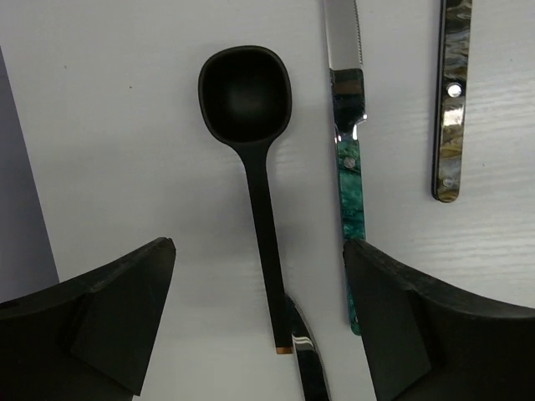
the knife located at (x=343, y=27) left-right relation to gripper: Right.
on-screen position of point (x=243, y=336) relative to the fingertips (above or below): Below.
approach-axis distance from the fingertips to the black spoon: 0.072 m.
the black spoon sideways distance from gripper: Left 0.007 m.
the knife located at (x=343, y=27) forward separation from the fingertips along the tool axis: 0.097 m.
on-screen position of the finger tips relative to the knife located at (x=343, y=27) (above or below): Below.
